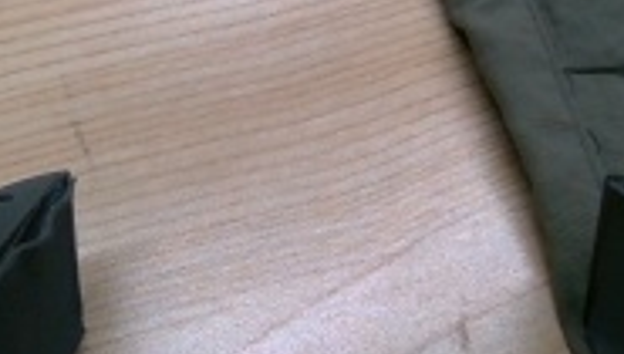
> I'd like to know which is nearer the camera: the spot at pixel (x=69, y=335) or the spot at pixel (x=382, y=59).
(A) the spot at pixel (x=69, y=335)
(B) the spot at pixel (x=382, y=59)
(A) the spot at pixel (x=69, y=335)
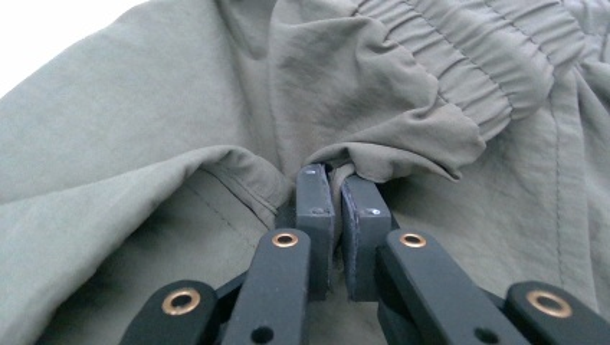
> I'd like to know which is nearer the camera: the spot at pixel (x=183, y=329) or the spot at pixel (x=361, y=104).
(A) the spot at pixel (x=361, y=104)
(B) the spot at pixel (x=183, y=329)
(B) the spot at pixel (x=183, y=329)
